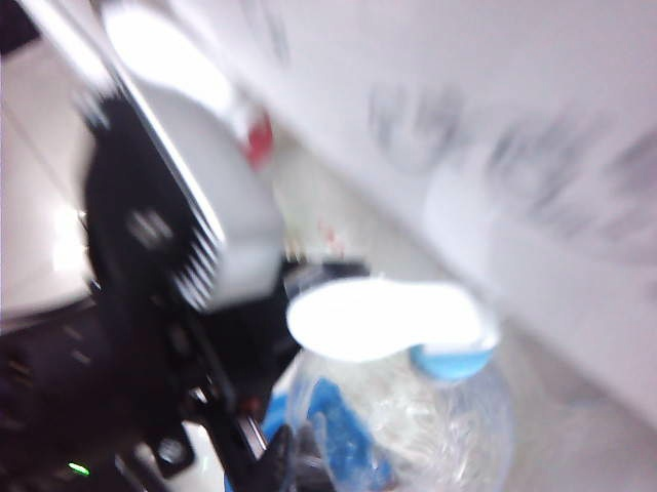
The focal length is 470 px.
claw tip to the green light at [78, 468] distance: 9.8 cm
